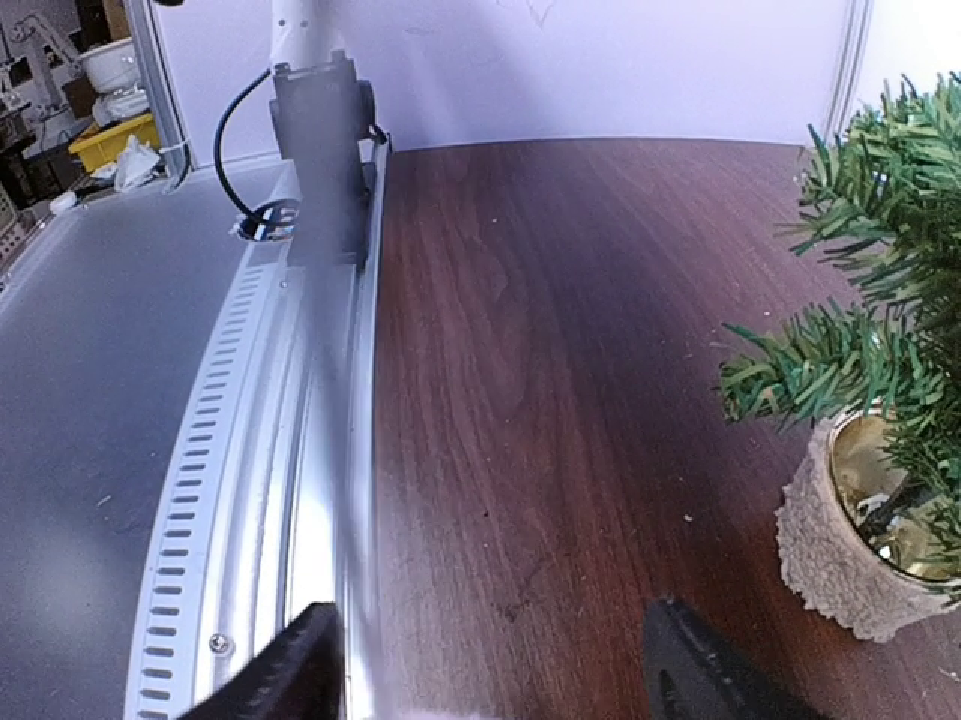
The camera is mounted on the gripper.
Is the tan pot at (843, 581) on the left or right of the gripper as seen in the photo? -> Right.
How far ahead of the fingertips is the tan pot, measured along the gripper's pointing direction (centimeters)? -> 4.6 centimetres.
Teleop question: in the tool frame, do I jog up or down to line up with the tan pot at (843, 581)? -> Down.
